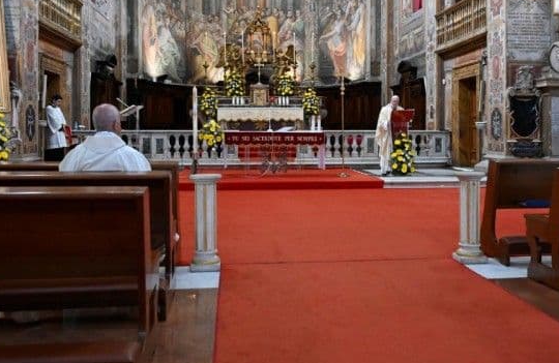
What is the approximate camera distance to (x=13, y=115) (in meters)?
10.8

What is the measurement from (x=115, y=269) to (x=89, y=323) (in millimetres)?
566

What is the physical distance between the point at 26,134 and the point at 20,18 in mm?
2115

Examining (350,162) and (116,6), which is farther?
(116,6)

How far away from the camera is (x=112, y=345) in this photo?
2.64 metres

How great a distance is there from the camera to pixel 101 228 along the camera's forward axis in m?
2.97

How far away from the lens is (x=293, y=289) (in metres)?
4.46

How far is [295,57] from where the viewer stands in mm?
24480

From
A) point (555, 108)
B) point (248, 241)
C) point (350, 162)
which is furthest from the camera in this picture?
point (350, 162)

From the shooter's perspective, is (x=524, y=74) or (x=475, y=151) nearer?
(x=524, y=74)

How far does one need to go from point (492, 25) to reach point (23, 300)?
12.2 meters

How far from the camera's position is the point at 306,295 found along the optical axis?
14.1 ft

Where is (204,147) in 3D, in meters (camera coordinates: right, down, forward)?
(-1.81, -0.83, 14.91)

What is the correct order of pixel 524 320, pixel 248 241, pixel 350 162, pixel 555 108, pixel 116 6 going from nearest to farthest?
1. pixel 524 320
2. pixel 248 241
3. pixel 555 108
4. pixel 350 162
5. pixel 116 6

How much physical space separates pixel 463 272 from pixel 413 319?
135cm

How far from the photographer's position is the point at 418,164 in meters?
15.9

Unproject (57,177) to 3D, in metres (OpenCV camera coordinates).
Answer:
(-1.37, -0.03, 3.84)

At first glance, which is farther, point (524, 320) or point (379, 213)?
point (379, 213)

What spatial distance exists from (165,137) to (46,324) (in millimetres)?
11914

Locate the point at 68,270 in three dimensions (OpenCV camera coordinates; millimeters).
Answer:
(-1020, 430, 3037)

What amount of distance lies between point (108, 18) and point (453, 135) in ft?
36.0

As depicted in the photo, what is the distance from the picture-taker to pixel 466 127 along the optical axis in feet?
52.4

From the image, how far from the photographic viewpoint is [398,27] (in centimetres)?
2089
